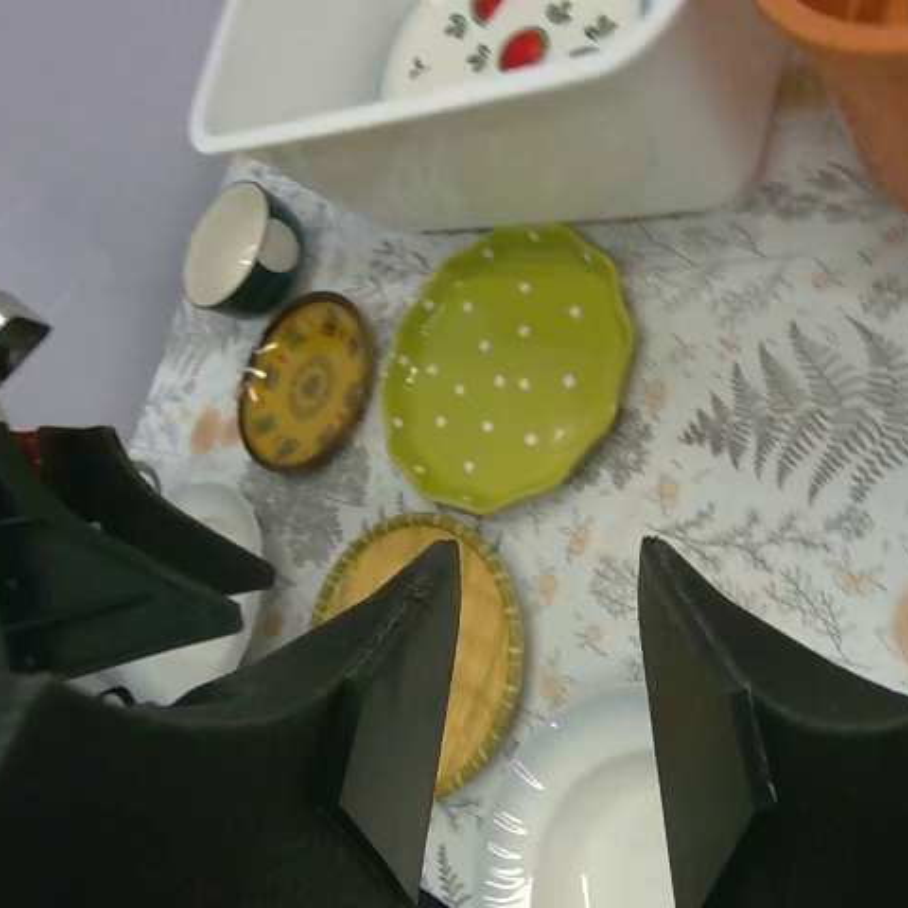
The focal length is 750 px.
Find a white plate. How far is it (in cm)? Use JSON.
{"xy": [574, 833], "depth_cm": 38.1}
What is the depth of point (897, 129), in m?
0.29
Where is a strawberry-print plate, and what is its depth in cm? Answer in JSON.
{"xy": [451, 42], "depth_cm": 54.4}
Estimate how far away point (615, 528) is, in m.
0.43
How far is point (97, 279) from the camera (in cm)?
71.9
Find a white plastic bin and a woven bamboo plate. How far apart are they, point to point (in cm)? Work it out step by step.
White plastic bin: at (649, 123), depth ≈ 34.3 cm
Woven bamboo plate: at (485, 689), depth ≈ 43.5 cm
Gap in the image plane ≈ 30.2 cm
Depth gap = 43.5 − 34.3 = 9.2 cm
Distance = √(gap in the image plane² + depth gap²) = √(30.2² + 9.2²) = 31.6 cm
